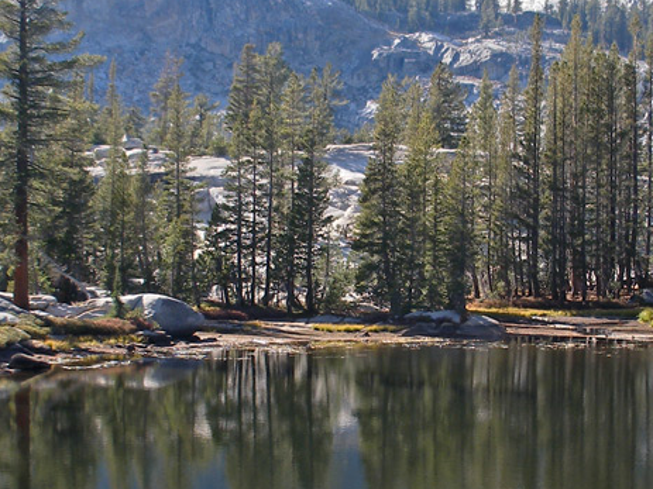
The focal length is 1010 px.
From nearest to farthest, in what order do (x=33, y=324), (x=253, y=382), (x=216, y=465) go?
(x=216, y=465) < (x=253, y=382) < (x=33, y=324)

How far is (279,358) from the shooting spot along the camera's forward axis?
4310 cm

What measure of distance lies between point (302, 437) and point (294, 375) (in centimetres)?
1349

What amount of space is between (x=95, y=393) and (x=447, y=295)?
34943 mm

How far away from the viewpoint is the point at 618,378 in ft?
111

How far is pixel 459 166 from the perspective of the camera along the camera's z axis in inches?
2556

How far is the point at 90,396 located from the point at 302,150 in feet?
132

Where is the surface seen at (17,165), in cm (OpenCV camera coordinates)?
(-1331, -330, 4589)

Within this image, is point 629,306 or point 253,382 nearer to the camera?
point 253,382

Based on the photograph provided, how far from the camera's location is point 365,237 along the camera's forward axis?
63.7m

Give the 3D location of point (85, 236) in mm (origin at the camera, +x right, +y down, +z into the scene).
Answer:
(-15494, -404, 67521)

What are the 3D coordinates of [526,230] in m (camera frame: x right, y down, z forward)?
(15.74, -1.09, 79.05)

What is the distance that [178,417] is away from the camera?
2579 cm

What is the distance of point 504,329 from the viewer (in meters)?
58.2

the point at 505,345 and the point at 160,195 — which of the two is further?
the point at 160,195

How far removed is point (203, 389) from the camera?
31.9m

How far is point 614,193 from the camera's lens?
2919 inches

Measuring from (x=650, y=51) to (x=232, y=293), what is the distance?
122 feet

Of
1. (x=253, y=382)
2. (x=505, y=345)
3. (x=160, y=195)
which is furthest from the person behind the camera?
(x=160, y=195)

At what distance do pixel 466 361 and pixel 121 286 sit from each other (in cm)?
2741

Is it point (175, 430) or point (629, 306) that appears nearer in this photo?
point (175, 430)

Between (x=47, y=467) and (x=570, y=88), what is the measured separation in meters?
61.8

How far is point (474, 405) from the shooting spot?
2779cm
